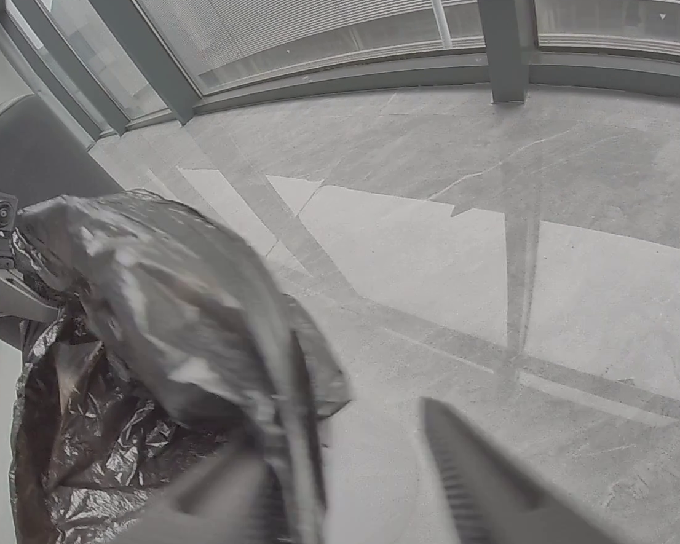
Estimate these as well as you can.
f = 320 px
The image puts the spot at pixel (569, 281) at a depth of 0.313 metres.
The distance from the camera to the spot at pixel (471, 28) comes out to 0.545 metres.
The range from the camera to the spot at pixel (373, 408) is 0.342 metres.
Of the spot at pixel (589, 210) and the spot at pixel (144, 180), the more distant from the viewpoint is the spot at pixel (144, 180).
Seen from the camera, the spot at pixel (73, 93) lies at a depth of 2.035 metres.
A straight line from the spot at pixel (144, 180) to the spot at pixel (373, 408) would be 1.316 metres long.
